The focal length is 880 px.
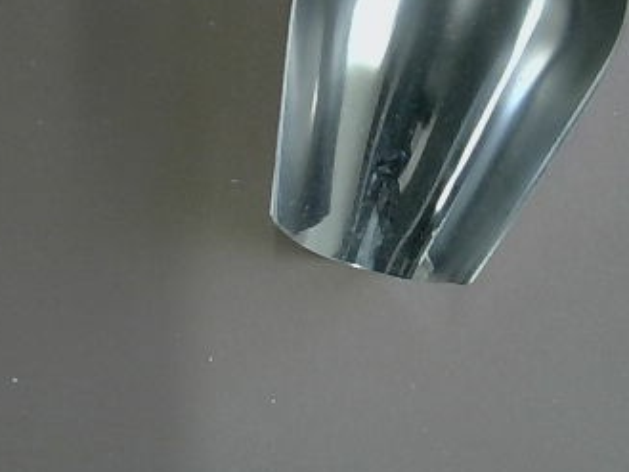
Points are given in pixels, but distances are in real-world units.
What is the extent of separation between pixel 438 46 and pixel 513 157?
4.3 centimetres

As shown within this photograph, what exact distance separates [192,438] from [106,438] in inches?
1.22

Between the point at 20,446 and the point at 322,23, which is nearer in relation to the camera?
the point at 322,23

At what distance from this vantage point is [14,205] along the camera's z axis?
1.016 feet

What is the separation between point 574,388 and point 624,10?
0.454ft

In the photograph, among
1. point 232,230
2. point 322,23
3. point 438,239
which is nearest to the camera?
point 322,23

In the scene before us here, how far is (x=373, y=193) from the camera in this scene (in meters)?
0.290

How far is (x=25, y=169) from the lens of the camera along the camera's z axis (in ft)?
1.008

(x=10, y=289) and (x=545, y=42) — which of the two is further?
(x=10, y=289)

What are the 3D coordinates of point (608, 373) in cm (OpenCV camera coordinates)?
(10.5, 4.9, 32.3)

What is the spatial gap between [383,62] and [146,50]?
0.083 meters

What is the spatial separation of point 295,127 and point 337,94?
0.056 feet

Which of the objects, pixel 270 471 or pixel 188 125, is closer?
pixel 188 125

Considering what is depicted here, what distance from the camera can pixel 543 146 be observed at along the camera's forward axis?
278 millimetres

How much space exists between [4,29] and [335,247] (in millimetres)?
136

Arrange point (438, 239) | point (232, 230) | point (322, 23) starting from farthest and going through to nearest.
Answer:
point (232, 230), point (438, 239), point (322, 23)

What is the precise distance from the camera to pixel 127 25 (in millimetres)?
297

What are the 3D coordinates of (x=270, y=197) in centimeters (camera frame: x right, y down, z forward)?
(-1.5, -1.3, 31.0)

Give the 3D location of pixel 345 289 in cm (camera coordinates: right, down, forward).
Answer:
(1.1, 1.9, 31.7)

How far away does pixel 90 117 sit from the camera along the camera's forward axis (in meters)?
0.304

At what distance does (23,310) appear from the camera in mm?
317

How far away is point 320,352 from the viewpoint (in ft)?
1.053

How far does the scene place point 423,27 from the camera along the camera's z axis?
0.904 feet
